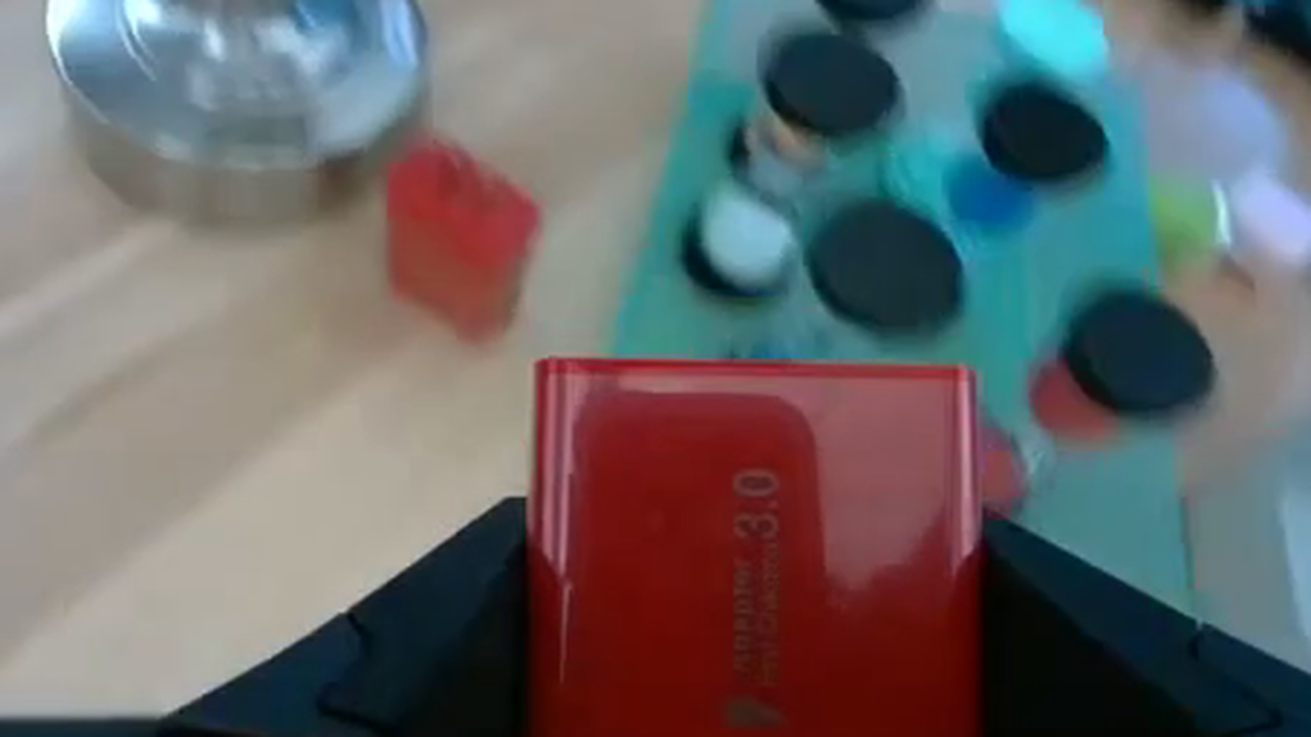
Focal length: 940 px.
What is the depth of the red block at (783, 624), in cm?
8.8
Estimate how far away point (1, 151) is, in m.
0.323
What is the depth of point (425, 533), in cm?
29.8
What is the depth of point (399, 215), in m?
0.299
